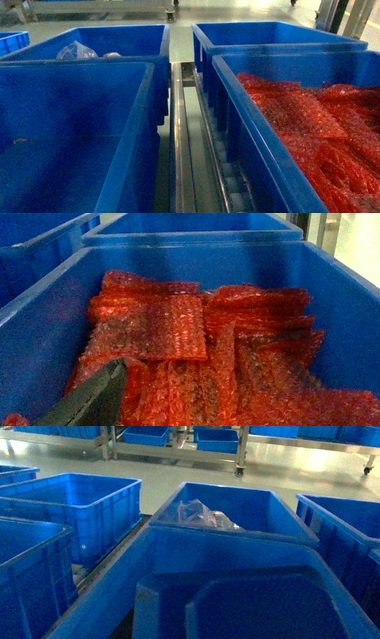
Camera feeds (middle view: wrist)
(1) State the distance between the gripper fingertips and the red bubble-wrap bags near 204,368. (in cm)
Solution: Close to 25 centimeters.
